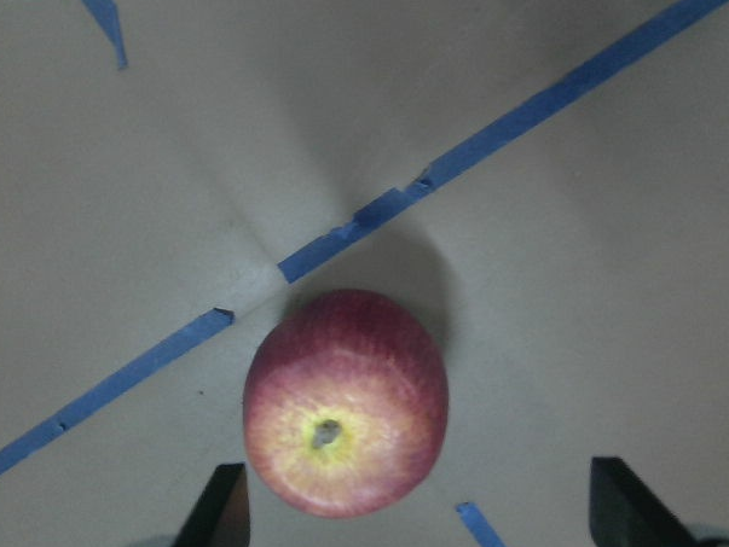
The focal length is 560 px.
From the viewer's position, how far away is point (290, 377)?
0.588 feet

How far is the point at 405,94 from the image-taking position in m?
0.201

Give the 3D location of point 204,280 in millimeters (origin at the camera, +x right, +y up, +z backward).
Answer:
(-64, -3, -228)

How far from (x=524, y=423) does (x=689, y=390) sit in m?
0.069

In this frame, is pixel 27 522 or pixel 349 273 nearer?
pixel 349 273

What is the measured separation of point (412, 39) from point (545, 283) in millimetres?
104

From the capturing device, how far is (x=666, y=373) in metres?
0.229

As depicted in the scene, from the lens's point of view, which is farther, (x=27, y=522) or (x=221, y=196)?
(x=27, y=522)

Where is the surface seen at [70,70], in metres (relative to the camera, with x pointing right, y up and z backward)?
(-0.107, 0.074, -0.206)

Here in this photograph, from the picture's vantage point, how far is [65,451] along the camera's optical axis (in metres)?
0.257

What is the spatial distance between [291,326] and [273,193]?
0.054 metres

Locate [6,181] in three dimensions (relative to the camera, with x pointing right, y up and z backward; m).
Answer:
(-0.139, 0.036, -0.220)

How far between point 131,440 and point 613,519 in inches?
8.04

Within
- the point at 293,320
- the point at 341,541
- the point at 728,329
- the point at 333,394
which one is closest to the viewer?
the point at 333,394

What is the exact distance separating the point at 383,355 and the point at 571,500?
0.133 meters

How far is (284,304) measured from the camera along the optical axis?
229 millimetres

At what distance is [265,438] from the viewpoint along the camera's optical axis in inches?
7.18

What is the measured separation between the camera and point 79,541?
0.895 ft

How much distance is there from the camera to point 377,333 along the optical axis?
0.614 feet

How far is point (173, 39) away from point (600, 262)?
0.586 feet

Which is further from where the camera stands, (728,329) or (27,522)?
(27,522)

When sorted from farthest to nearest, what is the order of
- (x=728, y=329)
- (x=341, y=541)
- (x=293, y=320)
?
(x=341, y=541)
(x=728, y=329)
(x=293, y=320)

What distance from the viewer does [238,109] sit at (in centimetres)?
20.7
